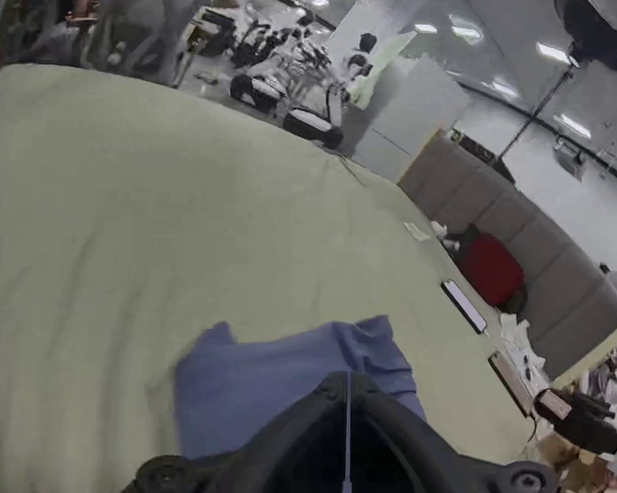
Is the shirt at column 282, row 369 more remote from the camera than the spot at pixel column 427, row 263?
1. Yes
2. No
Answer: 2
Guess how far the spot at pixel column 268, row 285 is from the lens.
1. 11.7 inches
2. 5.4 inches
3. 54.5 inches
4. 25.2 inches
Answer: 1
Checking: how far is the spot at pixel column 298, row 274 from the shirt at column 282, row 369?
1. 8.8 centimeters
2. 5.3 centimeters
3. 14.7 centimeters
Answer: 3
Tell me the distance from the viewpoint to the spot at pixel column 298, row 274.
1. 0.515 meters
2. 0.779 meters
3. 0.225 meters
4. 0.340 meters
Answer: 4
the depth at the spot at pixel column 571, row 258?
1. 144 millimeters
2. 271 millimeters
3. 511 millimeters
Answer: 3
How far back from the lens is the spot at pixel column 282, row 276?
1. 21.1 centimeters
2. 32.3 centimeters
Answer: 2
